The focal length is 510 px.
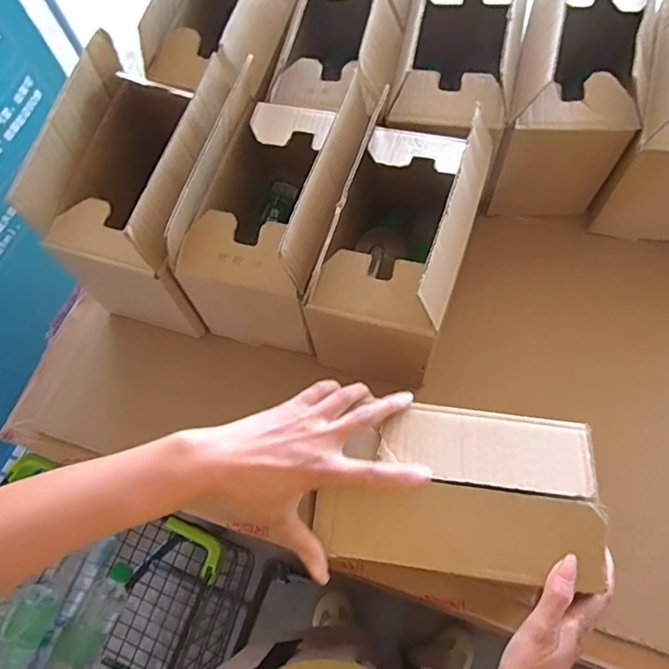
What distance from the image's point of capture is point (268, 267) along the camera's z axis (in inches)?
19.94

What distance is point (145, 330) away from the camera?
662 millimetres

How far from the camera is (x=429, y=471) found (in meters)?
0.393

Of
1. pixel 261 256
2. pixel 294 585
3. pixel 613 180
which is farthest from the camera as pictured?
pixel 294 585

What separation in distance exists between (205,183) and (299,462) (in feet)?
1.046

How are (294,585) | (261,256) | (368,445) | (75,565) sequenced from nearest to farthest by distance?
(368,445) < (261,256) < (75,565) < (294,585)

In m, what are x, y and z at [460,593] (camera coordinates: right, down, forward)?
(0.133, 0.272, 0.519)

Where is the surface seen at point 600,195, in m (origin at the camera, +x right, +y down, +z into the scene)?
(0.326, -0.169, 0.628)

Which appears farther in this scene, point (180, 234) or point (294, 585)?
point (294, 585)

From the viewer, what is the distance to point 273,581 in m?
1.128

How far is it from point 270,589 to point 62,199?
0.917 meters

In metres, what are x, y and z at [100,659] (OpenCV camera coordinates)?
(-0.377, 0.525, 0.811)

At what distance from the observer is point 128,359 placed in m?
0.657

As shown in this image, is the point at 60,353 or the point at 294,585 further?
the point at 294,585

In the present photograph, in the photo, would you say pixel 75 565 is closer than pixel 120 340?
No

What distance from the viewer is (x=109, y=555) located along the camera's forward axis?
2.710 ft

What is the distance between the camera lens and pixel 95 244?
1.773 feet

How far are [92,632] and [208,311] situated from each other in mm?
561

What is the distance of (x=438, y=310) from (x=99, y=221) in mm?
353

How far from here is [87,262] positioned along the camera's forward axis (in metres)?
0.552

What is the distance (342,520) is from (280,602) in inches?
33.46

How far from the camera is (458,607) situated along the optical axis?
20.32 inches

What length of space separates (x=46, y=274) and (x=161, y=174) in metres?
0.591
